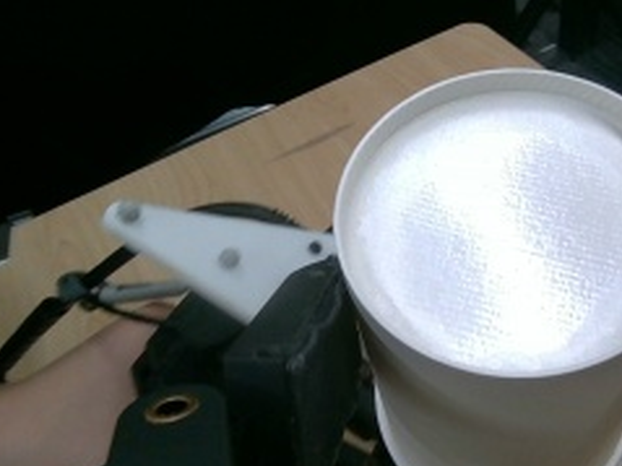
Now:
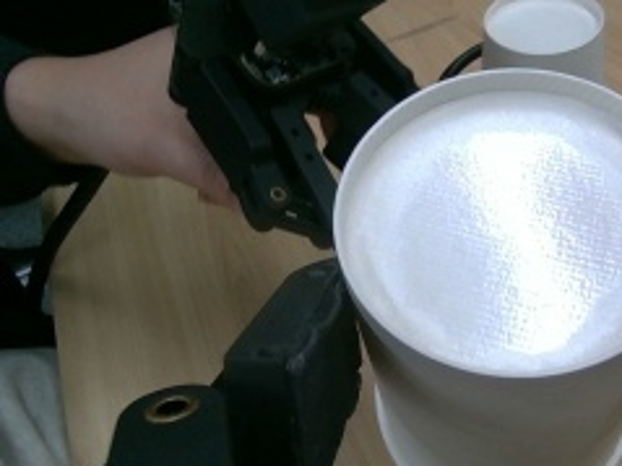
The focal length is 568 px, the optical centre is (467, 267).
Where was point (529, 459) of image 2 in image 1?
on the gripper
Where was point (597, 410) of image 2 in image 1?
on the gripper
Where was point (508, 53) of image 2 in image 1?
hidden
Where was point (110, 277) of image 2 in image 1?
out of view
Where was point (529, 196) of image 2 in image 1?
moved
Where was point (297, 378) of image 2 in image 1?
on the gripper
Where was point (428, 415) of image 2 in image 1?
on the gripper
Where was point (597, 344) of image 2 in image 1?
on the gripper
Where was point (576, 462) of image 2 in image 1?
on the gripper
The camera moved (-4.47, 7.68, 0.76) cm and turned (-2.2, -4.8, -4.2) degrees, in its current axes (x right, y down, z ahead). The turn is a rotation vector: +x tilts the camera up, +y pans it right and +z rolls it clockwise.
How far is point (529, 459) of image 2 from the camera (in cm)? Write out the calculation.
Match in image 1: it moves with the camera, so can't triangulate
Estimated depth ≈ 9.3 cm
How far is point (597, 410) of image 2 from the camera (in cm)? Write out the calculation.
Match in image 1: it moves with the camera, so can't triangulate
Estimated depth ≈ 8.5 cm
